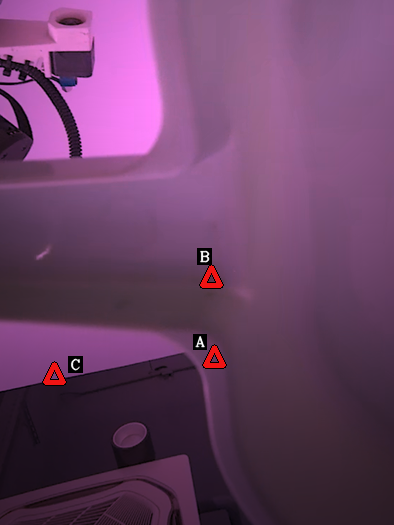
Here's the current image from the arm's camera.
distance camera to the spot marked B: 0.084 m
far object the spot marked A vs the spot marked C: the spot marked C
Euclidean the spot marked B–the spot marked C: 0.969 m
